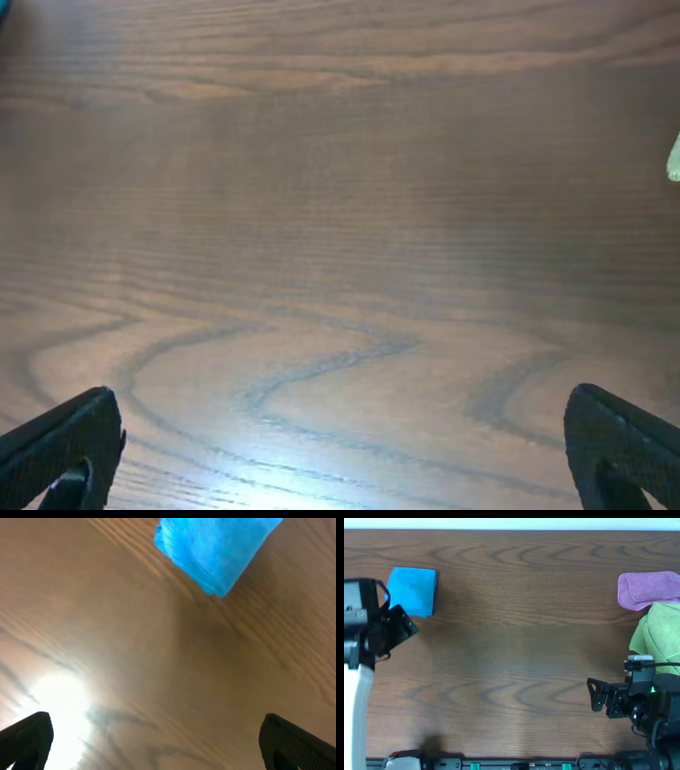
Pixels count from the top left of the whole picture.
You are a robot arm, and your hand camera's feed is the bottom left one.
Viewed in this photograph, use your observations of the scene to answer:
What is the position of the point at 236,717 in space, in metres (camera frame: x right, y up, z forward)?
(0.104, -0.111, 0.350)

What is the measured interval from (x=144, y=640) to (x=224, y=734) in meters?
0.186

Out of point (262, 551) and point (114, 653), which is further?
point (262, 551)

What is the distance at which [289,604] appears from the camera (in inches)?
14.38

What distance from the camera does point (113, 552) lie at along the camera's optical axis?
0.322 metres

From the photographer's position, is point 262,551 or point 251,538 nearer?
point 251,538

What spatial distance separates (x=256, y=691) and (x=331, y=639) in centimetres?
15.0

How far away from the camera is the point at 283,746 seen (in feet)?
0.265

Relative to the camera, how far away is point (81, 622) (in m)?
0.314

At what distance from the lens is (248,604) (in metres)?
0.354

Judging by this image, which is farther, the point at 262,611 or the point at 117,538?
the point at 262,611

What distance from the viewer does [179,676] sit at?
0.336m

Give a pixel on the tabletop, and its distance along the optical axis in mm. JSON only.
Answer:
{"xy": [62, 700], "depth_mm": 308}

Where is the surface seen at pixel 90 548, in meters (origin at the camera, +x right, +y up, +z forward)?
(-0.112, 0.137, 0.317)

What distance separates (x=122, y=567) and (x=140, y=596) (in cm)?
4.9

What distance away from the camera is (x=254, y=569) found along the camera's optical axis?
356 mm

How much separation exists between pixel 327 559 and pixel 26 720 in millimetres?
457

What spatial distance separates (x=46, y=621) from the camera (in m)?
0.306
